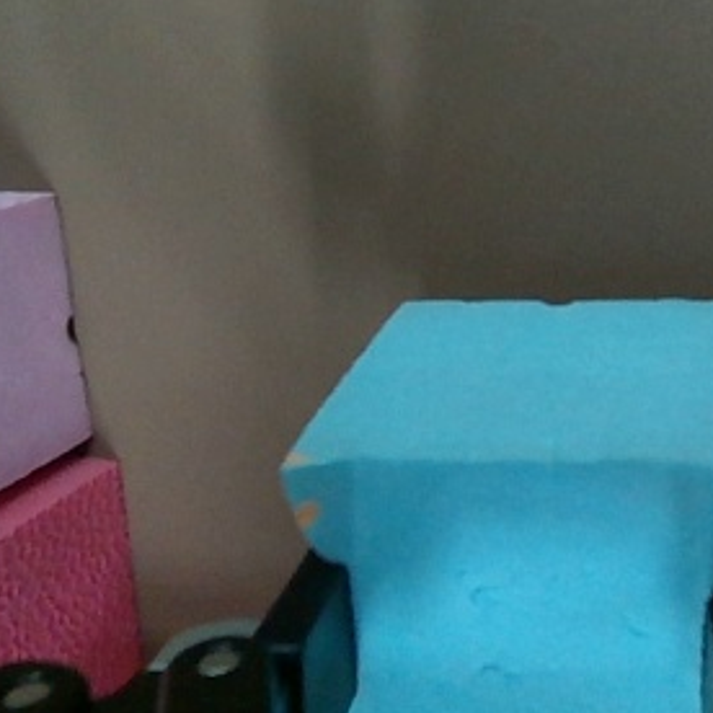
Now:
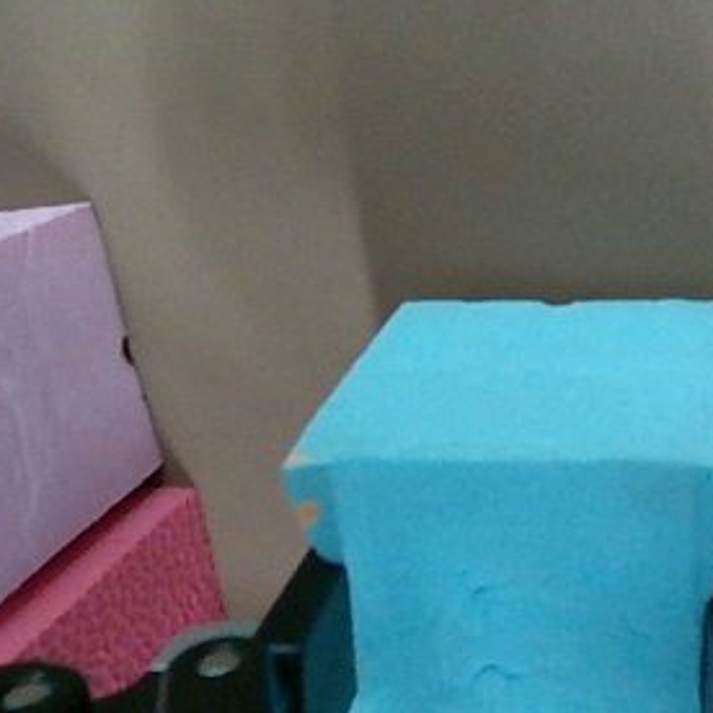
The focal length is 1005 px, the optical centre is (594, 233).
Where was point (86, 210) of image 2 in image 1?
[49, 200]
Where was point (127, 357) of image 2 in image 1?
[71, 336]
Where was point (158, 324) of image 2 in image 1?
[107, 307]
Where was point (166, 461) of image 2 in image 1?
[95, 433]
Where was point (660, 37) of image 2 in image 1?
[555, 109]
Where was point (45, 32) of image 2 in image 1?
[30, 38]
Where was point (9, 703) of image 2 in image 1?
on the gripper
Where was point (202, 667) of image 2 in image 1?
on the gripper
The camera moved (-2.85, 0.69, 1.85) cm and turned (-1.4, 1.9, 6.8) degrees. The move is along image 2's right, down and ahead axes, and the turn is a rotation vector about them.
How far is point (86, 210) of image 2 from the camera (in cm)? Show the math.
In image 1: (49, 200)
Lens distortion: small
With the camera's turn undone = (49, 200) rotated by (1.4, -1.9, -6.8) degrees = (3, 243)
Shift in x = 3 - 86 = -83 px
Pixels from centre = 3 - 594 = -591 px
Depth = (focal length × move right - pixels from centre × move ahead) / shift = (1005 × (-2.85) - (-591) × 1.85) / (-83) = (-2864.25 - (-1093.35)) / (-83) = -1770.9 / (-83) = 21.3 cm
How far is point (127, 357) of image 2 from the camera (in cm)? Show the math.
In image 1: (71, 336)
Lens distortion: small
With the camera's turn undone = (71, 336) rotated by (1.4, -1.9, -6.8) degrees = (44, 377)
Shift in x = 44 - 127 = -83 px
Pixels from centre = 44 - 594 = -550 px
Depth = (focal length × move right - pixels from centre × move ahead) / shift = (1005 × (-2.85) - (-550) × 1.85) / (-83) = (-2864.25 - (-1017.5)) / (-83) = -1846.75 / (-83) = 22.2 cm
